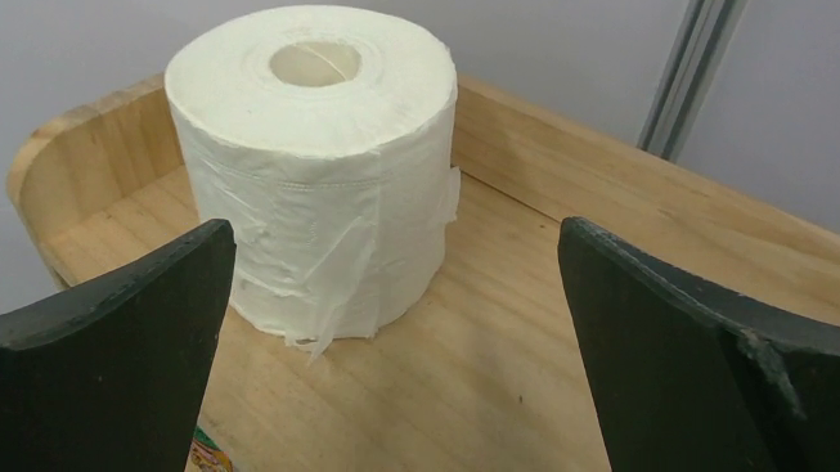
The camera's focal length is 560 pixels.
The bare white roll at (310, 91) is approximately 96 mm in width.
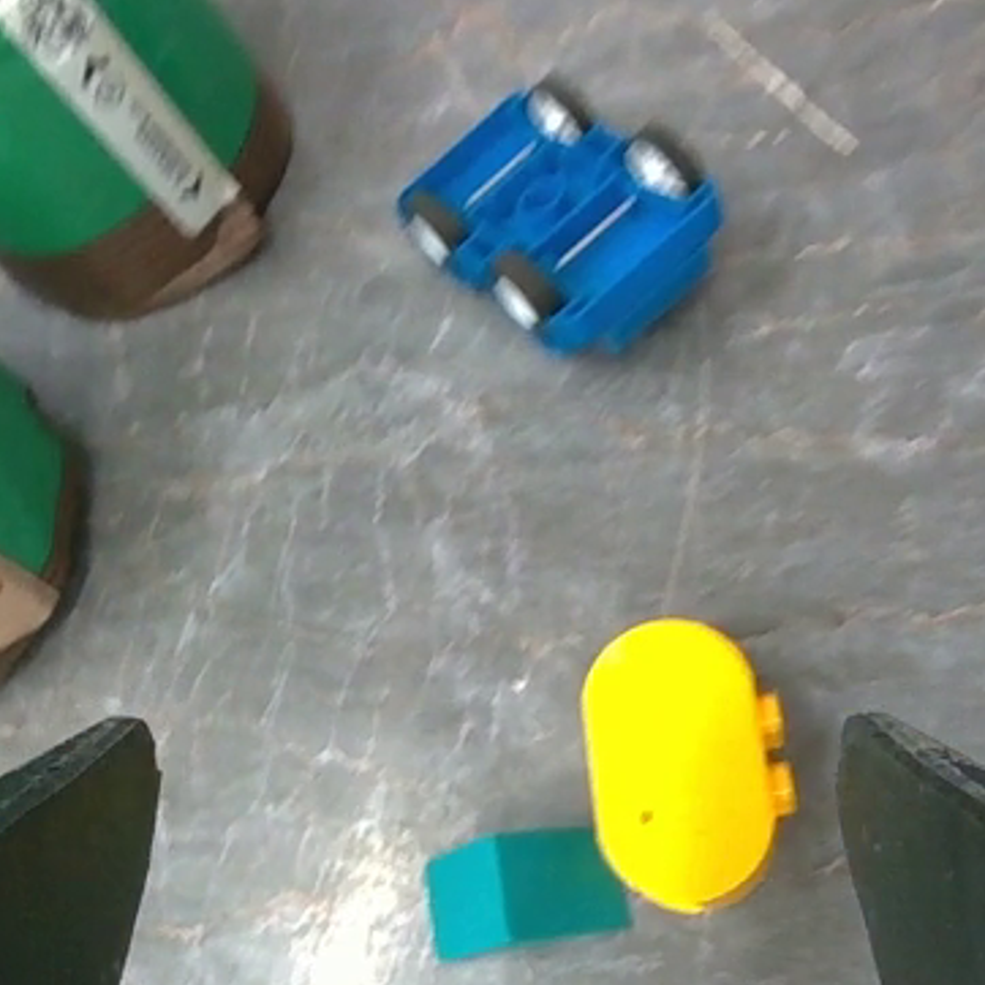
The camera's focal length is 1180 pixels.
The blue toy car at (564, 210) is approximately 60 mm in width.
